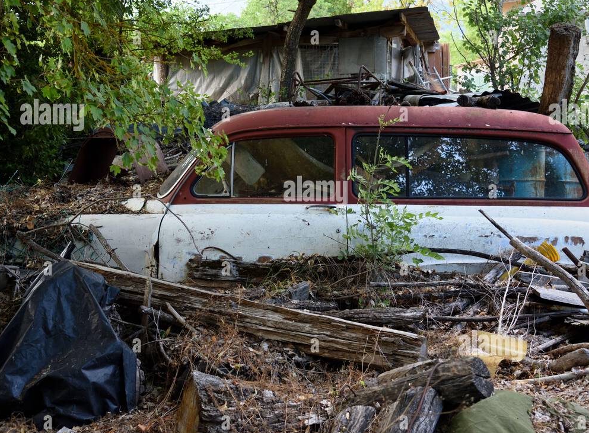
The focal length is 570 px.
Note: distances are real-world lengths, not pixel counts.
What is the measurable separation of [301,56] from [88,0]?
12.1 meters

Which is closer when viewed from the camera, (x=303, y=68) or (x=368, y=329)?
(x=368, y=329)

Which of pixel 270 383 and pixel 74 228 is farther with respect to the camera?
pixel 74 228

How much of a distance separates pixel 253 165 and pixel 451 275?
194 cm

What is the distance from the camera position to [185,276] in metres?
4.81

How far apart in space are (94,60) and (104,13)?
56cm

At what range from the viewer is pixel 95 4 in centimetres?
372

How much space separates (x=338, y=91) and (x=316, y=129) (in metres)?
2.14

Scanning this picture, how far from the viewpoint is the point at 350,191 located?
194 inches

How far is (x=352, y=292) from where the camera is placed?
14.7ft

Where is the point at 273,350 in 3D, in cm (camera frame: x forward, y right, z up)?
(398, -15, -94)

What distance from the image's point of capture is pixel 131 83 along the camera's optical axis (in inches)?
155

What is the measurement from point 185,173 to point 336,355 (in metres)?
2.14

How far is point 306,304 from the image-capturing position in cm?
433

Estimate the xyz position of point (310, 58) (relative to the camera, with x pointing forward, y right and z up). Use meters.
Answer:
(15.39, 0.44, 4.28)

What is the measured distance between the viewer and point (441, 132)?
501cm

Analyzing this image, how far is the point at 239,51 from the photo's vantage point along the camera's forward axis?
52.7ft

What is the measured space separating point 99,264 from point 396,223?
249 cm

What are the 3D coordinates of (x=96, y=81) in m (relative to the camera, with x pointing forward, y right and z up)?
(3.79, -1.29, 0.89)

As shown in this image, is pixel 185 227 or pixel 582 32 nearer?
pixel 185 227

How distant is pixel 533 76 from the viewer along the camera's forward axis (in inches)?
345

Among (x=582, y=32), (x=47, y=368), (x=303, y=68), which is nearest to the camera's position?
(x=47, y=368)

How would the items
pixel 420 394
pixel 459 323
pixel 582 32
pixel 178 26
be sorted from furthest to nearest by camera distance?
pixel 178 26 > pixel 582 32 > pixel 459 323 > pixel 420 394
